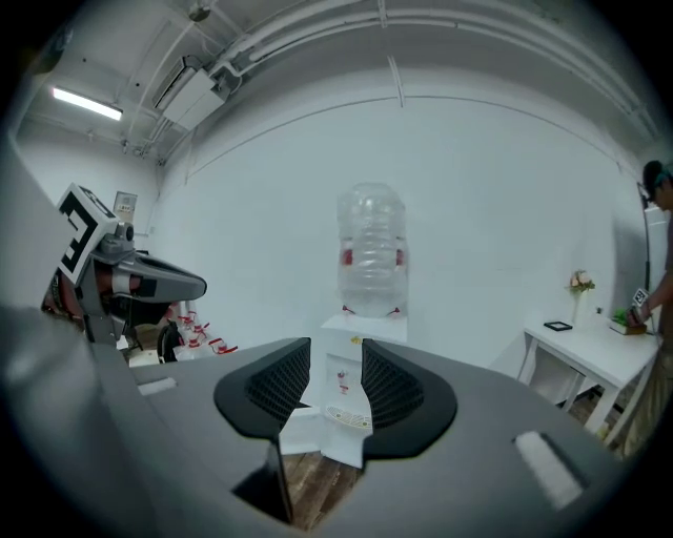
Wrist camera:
distance from the point at (387, 376) to the point at (415, 371) in inches? A rough figure will do.
1
Find the distance between the point at (235, 191) and the camera. Measure in inches. A rough figure will do.
43
Which lies at the greater depth: the point at (387, 376) or the point at (444, 293)?
point at (444, 293)
